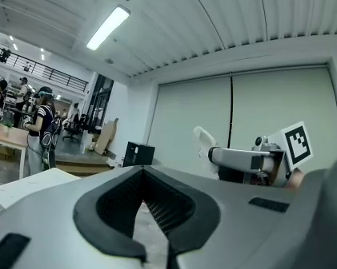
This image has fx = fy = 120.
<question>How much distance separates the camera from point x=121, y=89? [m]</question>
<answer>3.75</answer>
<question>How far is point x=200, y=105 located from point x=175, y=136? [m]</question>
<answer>0.84</answer>
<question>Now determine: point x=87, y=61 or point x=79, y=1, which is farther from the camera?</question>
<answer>point x=87, y=61</answer>
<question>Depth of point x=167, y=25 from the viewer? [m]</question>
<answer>1.38</answer>
